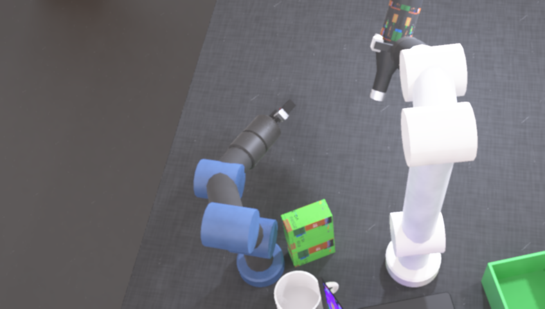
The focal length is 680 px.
the spot at (452, 35) or the box @ (309, 232) in front = The box @ (309, 232).
farther from camera (the spot at (270, 152) vs the bottle @ (391, 31)) = The spot at (270, 152).
estimated depth of the mug @ (299, 291) = 139 cm.
the spot at (499, 188) depth value = 147 cm.
distance camera to the spot at (327, 255) = 143 cm.
lens-to-spot at (341, 196) distance = 151 cm.
estimated depth of the spot at (301, 254) = 139 cm.
depth reading for the spot at (494, 224) = 143 cm.
